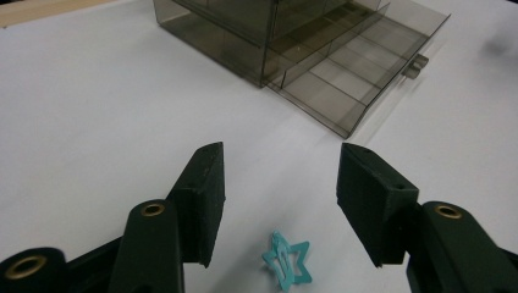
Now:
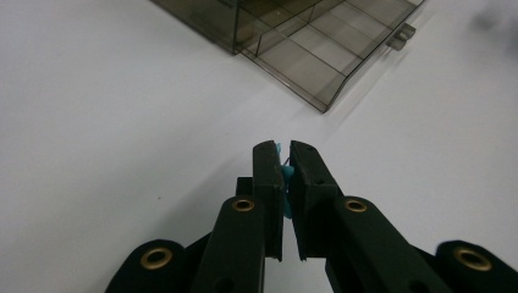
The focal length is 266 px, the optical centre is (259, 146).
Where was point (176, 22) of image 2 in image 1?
[208, 60]
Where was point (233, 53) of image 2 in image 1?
[260, 86]
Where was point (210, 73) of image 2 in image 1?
[240, 105]
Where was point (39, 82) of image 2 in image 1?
[94, 117]
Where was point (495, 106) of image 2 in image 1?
[514, 129]
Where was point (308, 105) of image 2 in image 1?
[331, 132]
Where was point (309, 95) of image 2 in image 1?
[331, 123]
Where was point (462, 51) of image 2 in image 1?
[475, 77]
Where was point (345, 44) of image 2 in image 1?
[361, 75]
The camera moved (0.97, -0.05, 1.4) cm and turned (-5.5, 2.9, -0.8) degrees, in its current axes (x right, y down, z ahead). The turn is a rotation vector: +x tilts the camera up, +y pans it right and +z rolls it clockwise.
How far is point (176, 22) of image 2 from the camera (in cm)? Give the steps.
Match in image 1: (208, 60)
Lens distortion: small
Corrected for the turn = (208, 60) rotated by (5.5, -2.9, 0.8) degrees = (193, 29)
Parallax in x = 193 - 176 = 17 px
Pixels from centre = 193 - 259 = -66 px
Depth = (focal length * move right - pixels from centre * move ahead) / parallax = (266 * 0.97 - (-66) * 1.4) / 17 = (258.02 - (-92.4)) / 17 = 350.42 / 17 = 20.6 cm
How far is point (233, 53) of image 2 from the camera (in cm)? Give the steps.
Match in image 1: (260, 86)
Lens distortion: small
Corrected for the turn = (260, 86) rotated by (5.5, -2.9, 0.8) degrees = (247, 58)
Parallax in x = 247 - 233 = 14 px
Pixels from centre = 247 - 259 = -12 px
Depth = (focal length * move right - pixels from centre * move ahead) / parallax = (266 * 0.97 - (-12) * 1.4) / 14 = (258.02 - (-16.8)) / 14 = 274.82 / 14 = 19.6 cm
